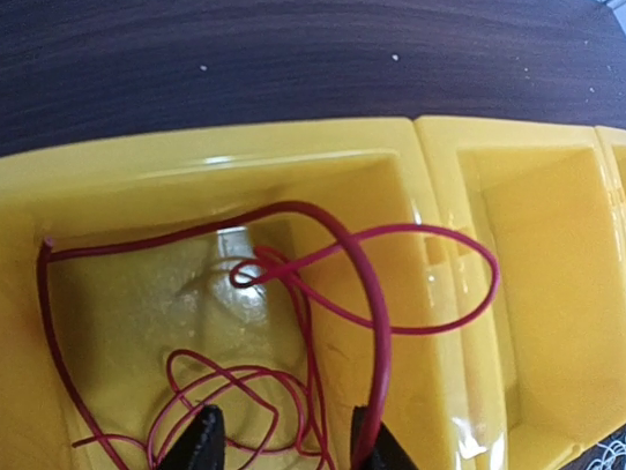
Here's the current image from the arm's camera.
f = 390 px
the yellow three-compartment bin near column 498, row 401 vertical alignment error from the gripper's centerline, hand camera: up: 0.007 m
